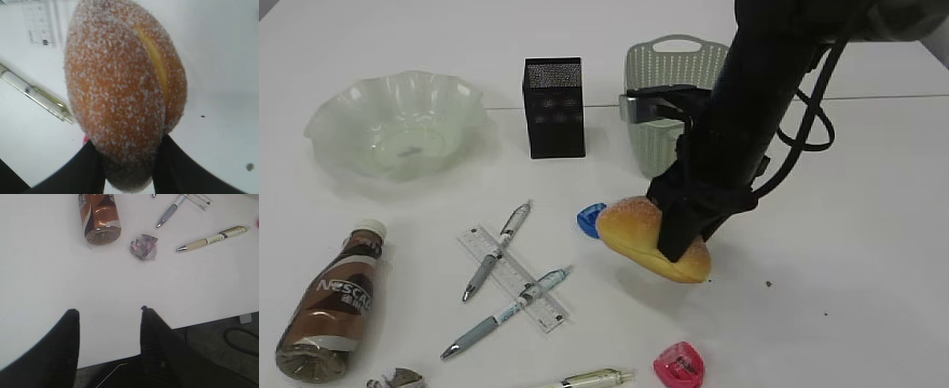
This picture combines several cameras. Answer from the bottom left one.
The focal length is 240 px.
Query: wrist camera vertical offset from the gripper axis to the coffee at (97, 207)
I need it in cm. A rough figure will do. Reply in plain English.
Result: In the tool frame, the up-or-down offset from the tool line to the coffee at (97, 207) is 2 cm up.
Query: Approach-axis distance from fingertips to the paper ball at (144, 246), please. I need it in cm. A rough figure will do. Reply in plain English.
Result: Along where the gripper points, the separation between its tips and the paper ball at (144, 246) is 26 cm.
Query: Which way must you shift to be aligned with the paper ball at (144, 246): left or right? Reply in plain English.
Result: The side of the gripper that the paper ball at (144, 246) is on is the right.
